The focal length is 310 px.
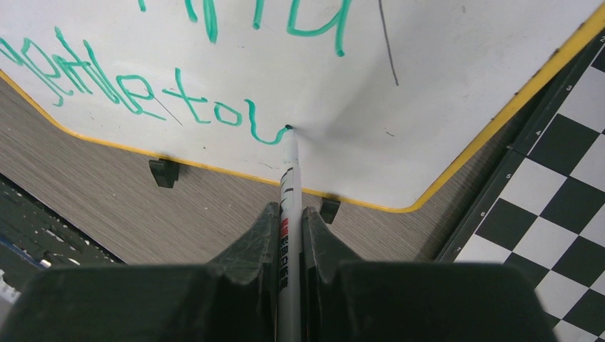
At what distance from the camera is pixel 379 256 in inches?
11.33

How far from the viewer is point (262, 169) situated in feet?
0.754

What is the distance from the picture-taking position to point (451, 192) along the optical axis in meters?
0.266

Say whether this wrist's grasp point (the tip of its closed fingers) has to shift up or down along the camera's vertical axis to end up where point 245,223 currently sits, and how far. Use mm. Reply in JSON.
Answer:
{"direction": "down", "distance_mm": 28}

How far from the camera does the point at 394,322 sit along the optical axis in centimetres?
3.1

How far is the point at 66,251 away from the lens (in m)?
0.320

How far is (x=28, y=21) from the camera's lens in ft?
0.509

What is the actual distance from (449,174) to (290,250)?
0.375 ft

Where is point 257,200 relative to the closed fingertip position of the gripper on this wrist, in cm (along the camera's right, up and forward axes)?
(-3.5, -0.6, 13.7)

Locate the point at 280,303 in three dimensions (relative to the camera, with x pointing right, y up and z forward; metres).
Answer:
(-0.006, -0.041, 0.098)

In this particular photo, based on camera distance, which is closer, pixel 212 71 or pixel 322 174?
pixel 212 71

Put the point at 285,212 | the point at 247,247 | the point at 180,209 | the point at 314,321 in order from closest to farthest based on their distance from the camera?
the point at 314,321 < the point at 247,247 < the point at 285,212 < the point at 180,209

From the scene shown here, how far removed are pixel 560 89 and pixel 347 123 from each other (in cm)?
17.5

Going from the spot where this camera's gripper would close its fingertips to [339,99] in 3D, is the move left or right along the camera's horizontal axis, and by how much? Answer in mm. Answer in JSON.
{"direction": "right", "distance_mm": 23}

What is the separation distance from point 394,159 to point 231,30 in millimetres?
110

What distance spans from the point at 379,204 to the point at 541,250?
0.146 metres

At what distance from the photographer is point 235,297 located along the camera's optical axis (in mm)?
47

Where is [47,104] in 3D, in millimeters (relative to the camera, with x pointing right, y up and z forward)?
(-186, 52, 226)

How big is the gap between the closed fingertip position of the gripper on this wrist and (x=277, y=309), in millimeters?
57

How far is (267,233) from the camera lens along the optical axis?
106 millimetres

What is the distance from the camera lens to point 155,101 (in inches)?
7.47

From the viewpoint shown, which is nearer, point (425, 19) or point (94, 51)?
point (425, 19)

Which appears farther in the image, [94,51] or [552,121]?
[552,121]

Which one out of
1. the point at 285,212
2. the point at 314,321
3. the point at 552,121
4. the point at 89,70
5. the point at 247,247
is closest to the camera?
the point at 314,321

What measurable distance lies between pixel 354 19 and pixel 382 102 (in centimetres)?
4.2

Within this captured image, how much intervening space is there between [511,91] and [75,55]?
0.217 metres

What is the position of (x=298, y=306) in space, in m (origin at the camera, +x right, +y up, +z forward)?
(0.000, -0.041, 0.097)
